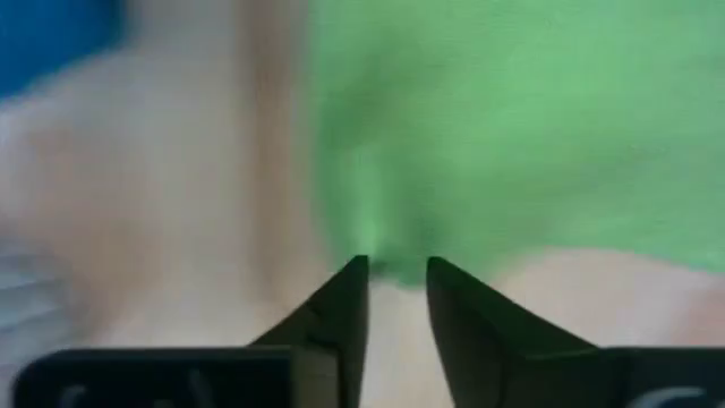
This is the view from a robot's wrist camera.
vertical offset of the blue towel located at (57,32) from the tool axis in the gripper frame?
up by 2.7 inches
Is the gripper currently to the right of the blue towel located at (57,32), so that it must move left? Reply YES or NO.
YES
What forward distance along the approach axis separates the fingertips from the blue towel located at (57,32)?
approximately 1.1 inches
